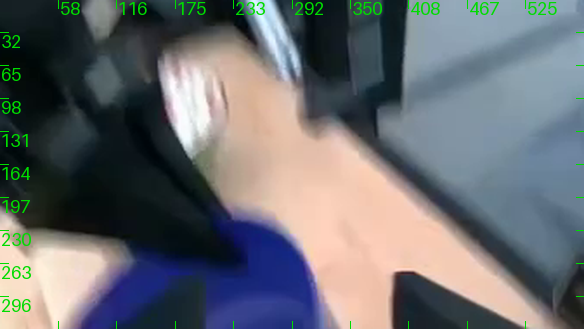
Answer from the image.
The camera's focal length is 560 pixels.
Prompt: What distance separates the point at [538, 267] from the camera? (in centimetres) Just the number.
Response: 33.2

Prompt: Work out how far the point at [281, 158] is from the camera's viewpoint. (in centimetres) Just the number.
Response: 43.5

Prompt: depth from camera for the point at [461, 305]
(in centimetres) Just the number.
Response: 8.7

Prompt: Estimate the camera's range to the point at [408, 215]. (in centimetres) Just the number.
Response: 37.4

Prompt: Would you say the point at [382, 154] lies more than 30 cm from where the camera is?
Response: yes

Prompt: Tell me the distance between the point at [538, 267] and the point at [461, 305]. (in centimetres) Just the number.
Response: 27.3

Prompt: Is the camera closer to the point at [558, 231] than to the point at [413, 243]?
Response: no

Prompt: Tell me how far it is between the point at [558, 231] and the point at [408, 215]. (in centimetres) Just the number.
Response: 25.9

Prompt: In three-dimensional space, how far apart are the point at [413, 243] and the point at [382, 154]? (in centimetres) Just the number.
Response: 8.8

